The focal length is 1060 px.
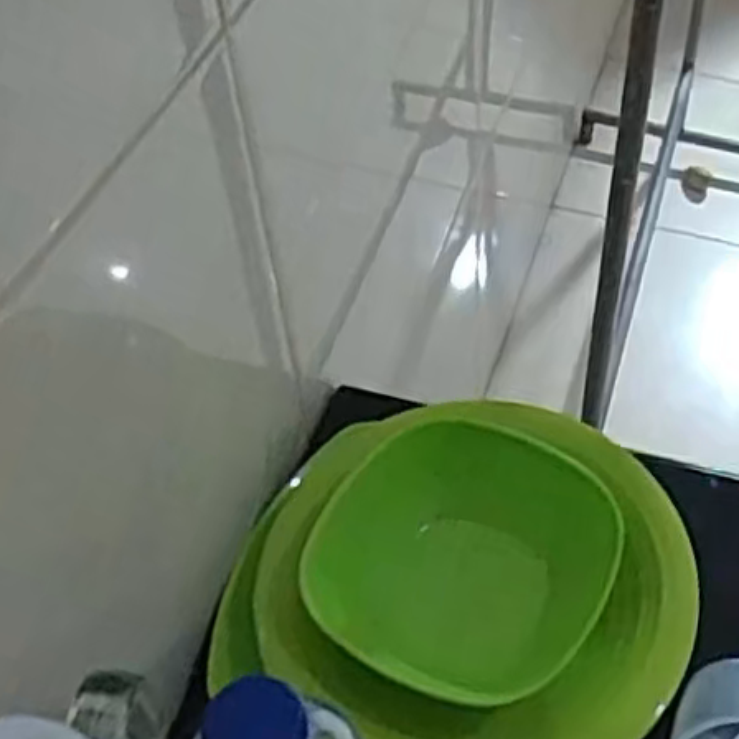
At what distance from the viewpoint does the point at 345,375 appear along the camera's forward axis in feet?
5.505

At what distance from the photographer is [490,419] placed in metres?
0.608

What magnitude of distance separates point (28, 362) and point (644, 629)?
0.463 meters

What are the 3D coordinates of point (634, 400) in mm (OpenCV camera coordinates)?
(362, 41, 1409)

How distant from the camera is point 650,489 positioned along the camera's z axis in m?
0.603

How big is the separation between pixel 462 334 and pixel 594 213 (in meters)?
0.292

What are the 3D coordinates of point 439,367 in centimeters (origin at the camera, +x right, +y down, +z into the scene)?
(11.7, -0.5, 168.2)

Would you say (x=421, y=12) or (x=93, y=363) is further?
(x=421, y=12)

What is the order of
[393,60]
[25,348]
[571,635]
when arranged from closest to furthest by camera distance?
[571,635] → [25,348] → [393,60]

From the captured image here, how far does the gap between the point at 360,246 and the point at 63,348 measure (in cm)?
84.2

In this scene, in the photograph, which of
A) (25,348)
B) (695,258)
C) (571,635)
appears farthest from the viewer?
(695,258)

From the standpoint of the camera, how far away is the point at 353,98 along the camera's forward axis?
159.1cm

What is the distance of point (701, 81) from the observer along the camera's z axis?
60.90 inches

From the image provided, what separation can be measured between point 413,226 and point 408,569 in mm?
1038

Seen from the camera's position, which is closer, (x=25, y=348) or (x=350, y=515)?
(x=350, y=515)

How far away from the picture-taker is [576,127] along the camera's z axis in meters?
1.519

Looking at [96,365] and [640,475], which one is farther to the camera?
[96,365]

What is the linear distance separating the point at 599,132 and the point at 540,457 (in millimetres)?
1041

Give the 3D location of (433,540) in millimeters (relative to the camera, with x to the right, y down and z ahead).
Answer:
(37, 91, 579)

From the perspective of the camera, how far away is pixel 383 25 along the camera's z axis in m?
1.529

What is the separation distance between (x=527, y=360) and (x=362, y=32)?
548mm

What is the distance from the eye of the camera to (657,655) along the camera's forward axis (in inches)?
21.73

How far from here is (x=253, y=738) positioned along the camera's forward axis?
35.5 cm
